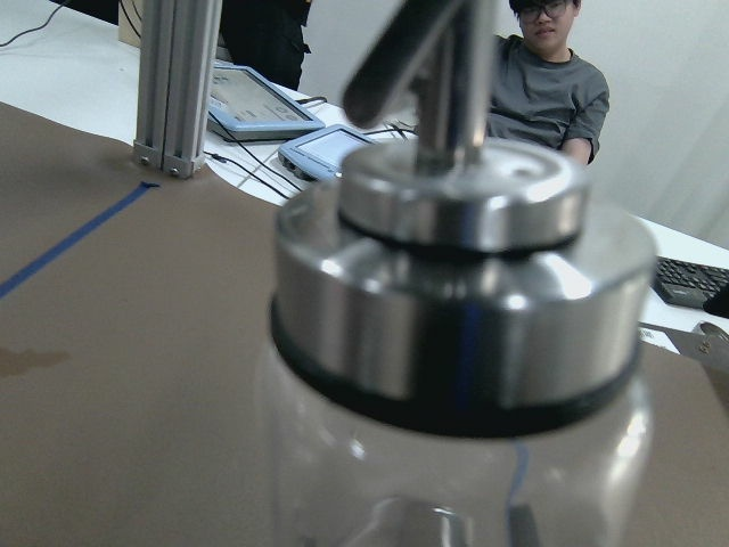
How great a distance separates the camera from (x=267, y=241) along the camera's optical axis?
0.518 meters

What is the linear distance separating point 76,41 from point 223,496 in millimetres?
1108

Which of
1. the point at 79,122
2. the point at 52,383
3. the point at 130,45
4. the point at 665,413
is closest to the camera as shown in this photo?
the point at 52,383

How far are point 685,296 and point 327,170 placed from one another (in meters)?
0.648

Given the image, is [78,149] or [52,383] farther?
[78,149]

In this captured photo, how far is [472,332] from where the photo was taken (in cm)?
26.5

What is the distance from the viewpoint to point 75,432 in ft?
1.009

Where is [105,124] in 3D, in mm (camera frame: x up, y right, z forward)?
(233, -412, 832)

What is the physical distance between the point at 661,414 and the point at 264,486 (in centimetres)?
37.4

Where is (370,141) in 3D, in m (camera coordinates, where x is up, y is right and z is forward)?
(0.249, 0.009, 1.008)

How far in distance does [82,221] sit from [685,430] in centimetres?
57.0

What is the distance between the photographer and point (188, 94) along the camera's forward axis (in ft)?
1.659

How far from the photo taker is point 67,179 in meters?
0.501

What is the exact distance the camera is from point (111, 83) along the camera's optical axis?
96.2cm

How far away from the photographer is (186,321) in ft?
1.320

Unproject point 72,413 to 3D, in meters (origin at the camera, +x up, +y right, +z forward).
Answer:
(-0.085, -0.176, 0.316)

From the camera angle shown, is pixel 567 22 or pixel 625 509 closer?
pixel 625 509

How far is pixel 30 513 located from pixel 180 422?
9.0 centimetres

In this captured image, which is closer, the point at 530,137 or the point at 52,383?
the point at 52,383

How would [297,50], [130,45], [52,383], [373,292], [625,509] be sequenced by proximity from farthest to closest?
1. [297,50]
2. [130,45]
3. [625,509]
4. [52,383]
5. [373,292]

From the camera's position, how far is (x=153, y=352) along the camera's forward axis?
37.0cm

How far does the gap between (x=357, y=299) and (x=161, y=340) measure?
0.186 metres

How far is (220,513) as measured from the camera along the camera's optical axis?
0.969 ft
